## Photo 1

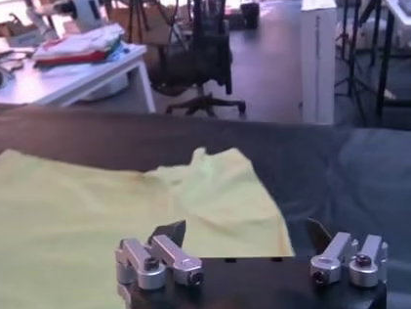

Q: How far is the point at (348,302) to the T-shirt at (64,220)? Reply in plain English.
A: The straight-line distance between the point at (348,302) and the T-shirt at (64,220) is 41.0 centimeters.
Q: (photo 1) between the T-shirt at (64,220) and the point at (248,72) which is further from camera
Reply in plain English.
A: As for the T-shirt at (64,220) and the point at (248,72), the farther away is the point at (248,72).
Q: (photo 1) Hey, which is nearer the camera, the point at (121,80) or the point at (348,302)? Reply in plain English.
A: Weighing the point at (121,80) against the point at (348,302) for camera distance, the nearer is the point at (348,302).
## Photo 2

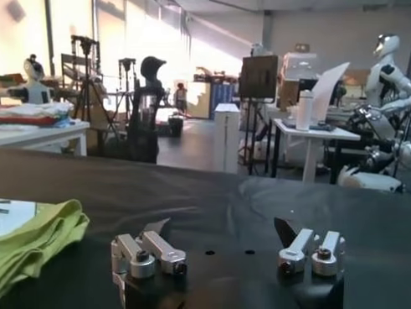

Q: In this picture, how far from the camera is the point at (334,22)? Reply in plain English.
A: In camera coordinates, the point at (334,22) has a depth of 608.1 centimeters.
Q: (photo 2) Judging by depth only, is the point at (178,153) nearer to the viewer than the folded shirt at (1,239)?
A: No.
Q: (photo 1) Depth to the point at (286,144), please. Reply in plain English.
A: The range from the camera to the point at (286,144) is 53.2 centimeters.
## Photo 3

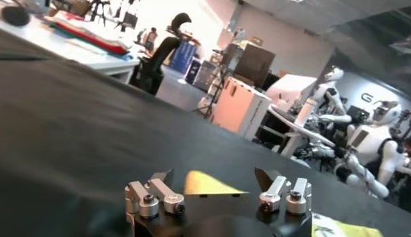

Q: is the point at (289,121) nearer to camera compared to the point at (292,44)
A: Yes.
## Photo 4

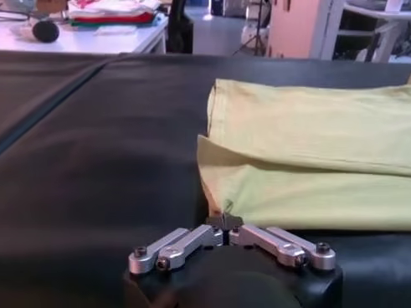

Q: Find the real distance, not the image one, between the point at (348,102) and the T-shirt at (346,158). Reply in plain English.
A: The segment joining the point at (348,102) and the T-shirt at (346,158) has a length of 16.4 centimeters.
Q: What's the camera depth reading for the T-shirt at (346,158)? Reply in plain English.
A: The estimated depth of the T-shirt at (346,158) from the camera is 31.1 centimeters.
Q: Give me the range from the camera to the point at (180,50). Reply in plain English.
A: The point at (180,50) sits 189.3 centimeters from the camera.
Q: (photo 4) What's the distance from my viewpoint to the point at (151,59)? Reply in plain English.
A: The range from the camera to the point at (151,59) is 62.3 centimeters.
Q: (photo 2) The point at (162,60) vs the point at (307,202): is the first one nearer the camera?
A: No.
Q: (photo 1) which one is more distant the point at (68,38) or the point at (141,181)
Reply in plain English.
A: Of the point at (68,38) and the point at (141,181), the more remote from the camera is the point at (68,38).
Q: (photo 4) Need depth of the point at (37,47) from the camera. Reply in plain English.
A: Seen from the camera, the point at (37,47) lies at a depth of 71.8 centimeters.
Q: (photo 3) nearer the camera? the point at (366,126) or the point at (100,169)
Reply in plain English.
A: Of the point at (366,126) and the point at (100,169), the shallower in depth is the point at (100,169).
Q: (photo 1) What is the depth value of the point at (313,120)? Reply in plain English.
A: From the lens, the point at (313,120) is about 121.3 centimeters away.
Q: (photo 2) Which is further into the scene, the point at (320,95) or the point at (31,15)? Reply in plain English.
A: Of the pair the point at (320,95) and the point at (31,15), the one farther out is the point at (31,15).
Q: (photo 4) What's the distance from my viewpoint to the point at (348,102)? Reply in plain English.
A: The distance between the camera and the point at (348,102) comes out to 43.2 centimeters.
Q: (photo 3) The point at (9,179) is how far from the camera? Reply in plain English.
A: The point at (9,179) sits 18.5 centimeters from the camera.
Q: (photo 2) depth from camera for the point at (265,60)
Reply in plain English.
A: The point at (265,60) is at a depth of 212.5 centimeters.
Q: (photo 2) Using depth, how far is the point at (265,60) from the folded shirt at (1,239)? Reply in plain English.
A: The actual distance between the point at (265,60) and the folded shirt at (1,239) is close to 211.7 centimeters.
